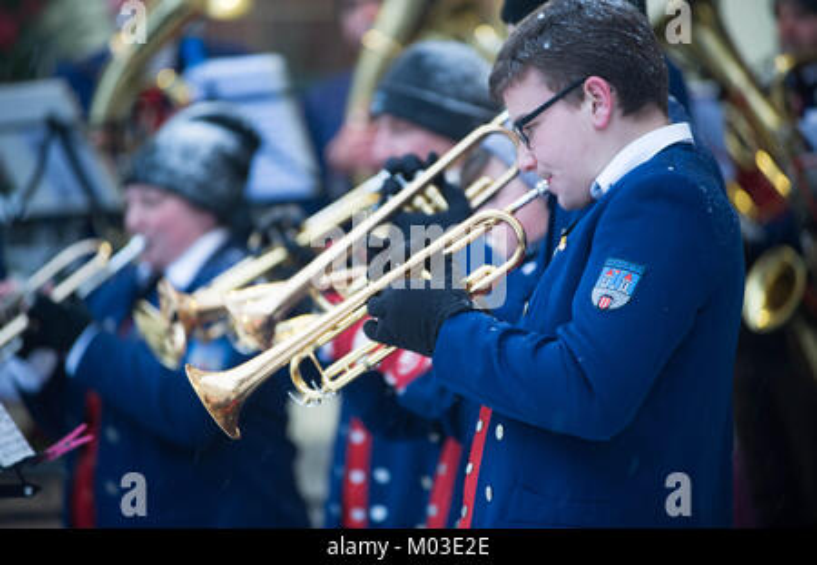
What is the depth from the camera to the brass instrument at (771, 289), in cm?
872.7
